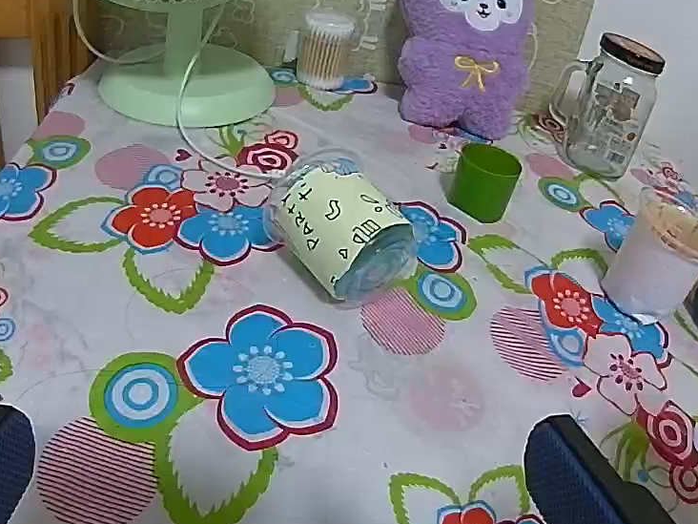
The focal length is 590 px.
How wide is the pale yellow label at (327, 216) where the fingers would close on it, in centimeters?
6.0 centimeters
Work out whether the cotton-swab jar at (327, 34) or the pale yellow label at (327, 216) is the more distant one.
the cotton-swab jar
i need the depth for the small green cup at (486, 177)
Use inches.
16.8 inches
